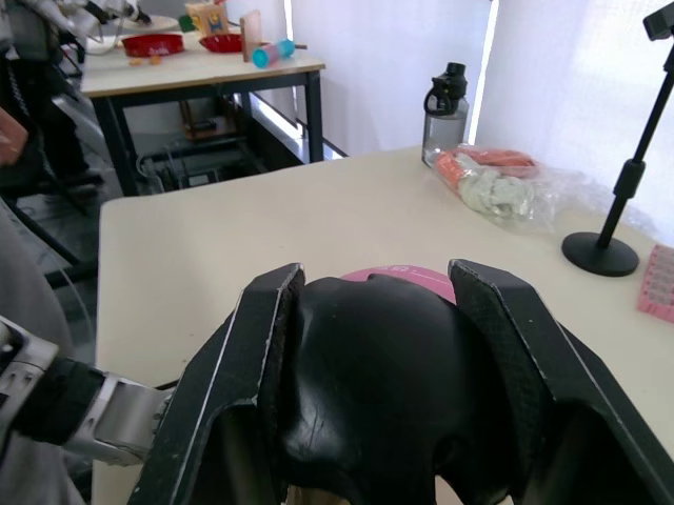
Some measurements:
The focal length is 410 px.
**The black handle located at (380, 388) and the point at (108, 343): how much farther off is the second one?**
41.4 cm.

**I want to know how far the point at (536, 123) is from the camera.**
87.8 cm.

**At what distance from the camera does the point at (41, 408) appear?**
26.3 cm.

**What depth would a depth sensor at the camera report for the point at (460, 424)?**
6.3 cm.

**Please tell me the depth of the point at (570, 250) as seen from the camera.**
62.0 cm.

**What's the distance between the point at (460, 424) and the point at (570, 250)?**
65.0 cm.

